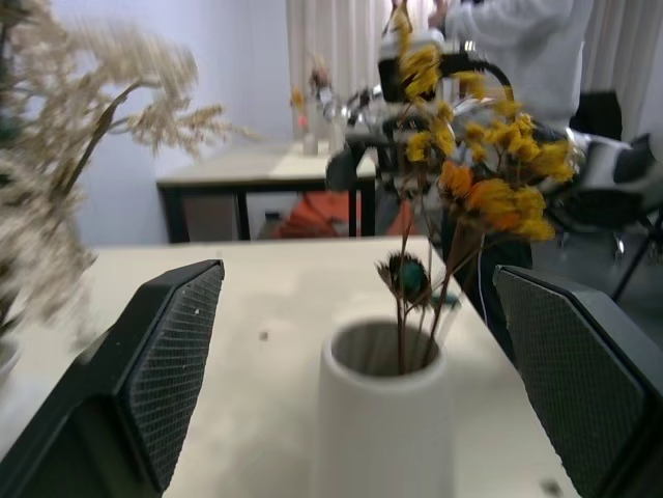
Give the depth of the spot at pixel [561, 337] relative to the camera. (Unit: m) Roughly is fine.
Its depth is about 0.08 m.
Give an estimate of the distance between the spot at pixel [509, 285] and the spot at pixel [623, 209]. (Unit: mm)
Approximately 361 mm.
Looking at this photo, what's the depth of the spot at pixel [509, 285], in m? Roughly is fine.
Close to 0.10 m.
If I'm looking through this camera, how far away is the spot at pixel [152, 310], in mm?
Depth: 70 mm.
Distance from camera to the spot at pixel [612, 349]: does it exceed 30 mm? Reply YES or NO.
YES
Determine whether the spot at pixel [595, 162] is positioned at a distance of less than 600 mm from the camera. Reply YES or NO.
YES
